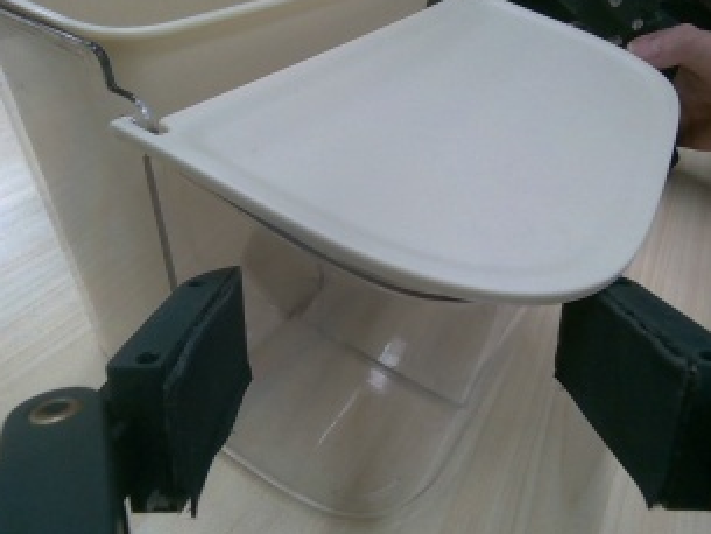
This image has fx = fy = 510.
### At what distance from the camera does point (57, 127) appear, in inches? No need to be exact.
4 in

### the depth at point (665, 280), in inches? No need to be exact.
11 in

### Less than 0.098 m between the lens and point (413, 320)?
no

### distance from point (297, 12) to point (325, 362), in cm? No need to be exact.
14 cm

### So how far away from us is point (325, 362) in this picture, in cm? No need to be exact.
21 cm

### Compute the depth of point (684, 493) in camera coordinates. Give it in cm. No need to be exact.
7 cm

